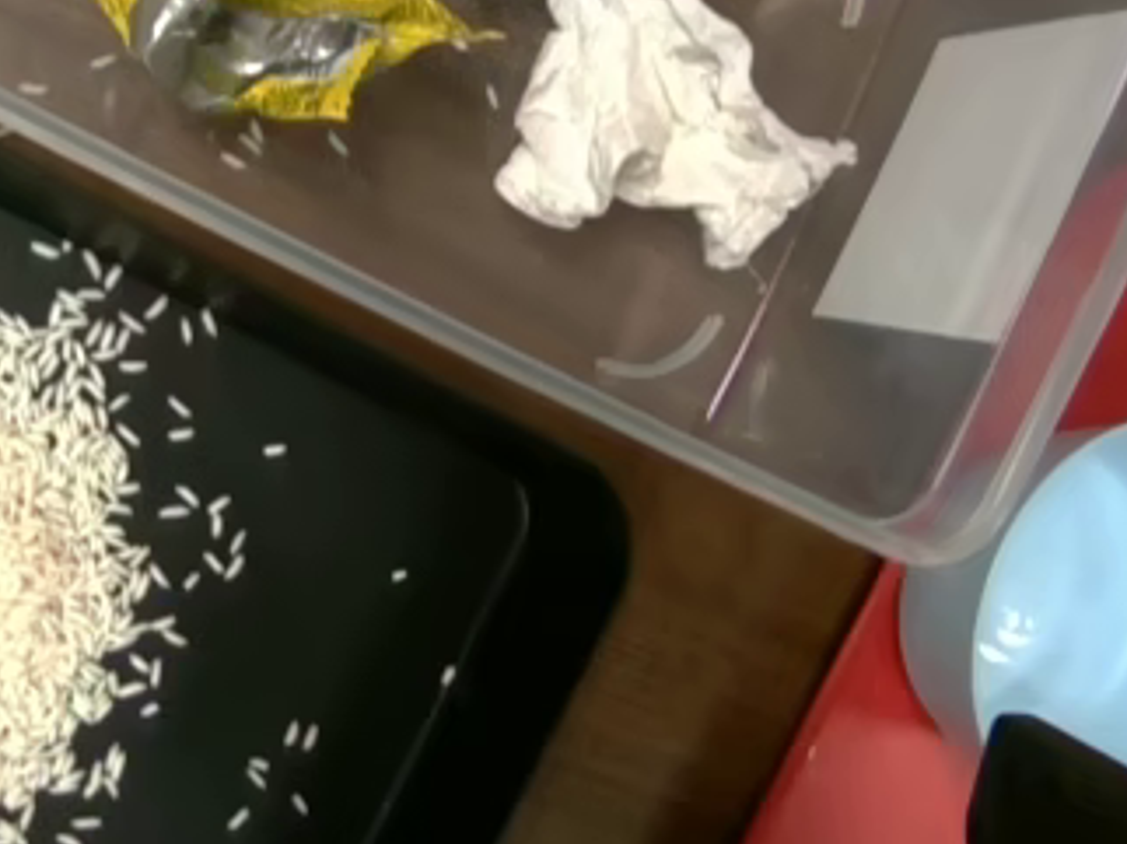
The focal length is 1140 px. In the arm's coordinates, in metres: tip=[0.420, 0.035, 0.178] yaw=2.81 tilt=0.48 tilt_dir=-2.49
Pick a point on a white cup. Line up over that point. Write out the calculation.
White cup: at (1125, 618)
Where the gripper would land: (212, 467)
Offset right in the picture ≈ 0.284 m
Offset up in the picture ≈ -0.057 m
Picture right, in the arm's axes = (cos(yaw), sin(yaw)) = (cos(2.81), sin(2.81)) = (-0.946, 0.326)
Picture up, in the arm's axes = (-sin(yaw), cos(yaw)) = (-0.326, -0.946)
Move = offset right · picture right + offset up · picture up = 0.284 · (-0.946, 0.326) + (-0.057) · (-0.326, -0.946) = (-0.250, 0.147) m
Target = tip + move = (0.420, 0.035) + (-0.250, 0.147) = (0.170, 0.182) m
Distance to move = √((-0.250)² + 0.147²) = 0.290 m
Lined up before moving (within 0.02 m)? 0.290 ≥ 0.02, so no
